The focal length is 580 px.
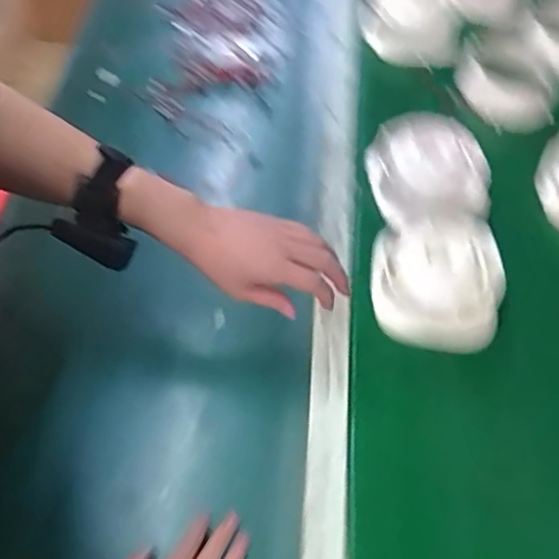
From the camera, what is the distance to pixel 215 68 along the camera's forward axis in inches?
33.91

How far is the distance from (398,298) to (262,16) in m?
0.540

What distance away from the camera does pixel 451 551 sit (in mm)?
548

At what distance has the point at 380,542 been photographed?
565 mm

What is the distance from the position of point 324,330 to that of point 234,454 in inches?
6.24

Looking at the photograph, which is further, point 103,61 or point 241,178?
point 103,61

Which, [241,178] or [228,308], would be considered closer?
[228,308]

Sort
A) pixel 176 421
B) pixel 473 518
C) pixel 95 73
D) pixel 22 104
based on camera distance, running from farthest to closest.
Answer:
pixel 95 73, pixel 176 421, pixel 473 518, pixel 22 104

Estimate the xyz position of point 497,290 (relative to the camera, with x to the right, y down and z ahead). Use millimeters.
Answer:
(240, 12, 637)

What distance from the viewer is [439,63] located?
0.873m

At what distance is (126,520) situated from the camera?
56.2 centimetres

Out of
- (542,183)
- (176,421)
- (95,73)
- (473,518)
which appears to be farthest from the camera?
(95,73)

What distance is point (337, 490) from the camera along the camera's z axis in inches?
21.97

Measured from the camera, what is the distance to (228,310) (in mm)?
634

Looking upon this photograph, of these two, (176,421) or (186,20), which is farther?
(186,20)

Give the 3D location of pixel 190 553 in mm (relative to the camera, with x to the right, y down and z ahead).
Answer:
(-77, 239, 506)

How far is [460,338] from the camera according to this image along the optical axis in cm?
62.6

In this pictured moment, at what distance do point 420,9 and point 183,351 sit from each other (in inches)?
25.10

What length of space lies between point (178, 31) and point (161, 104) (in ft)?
0.535

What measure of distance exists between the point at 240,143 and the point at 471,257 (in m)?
0.342

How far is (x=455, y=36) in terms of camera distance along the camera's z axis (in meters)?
0.878

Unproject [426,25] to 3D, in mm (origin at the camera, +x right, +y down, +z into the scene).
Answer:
(220, -381, 871)

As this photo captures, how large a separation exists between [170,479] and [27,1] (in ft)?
5.624
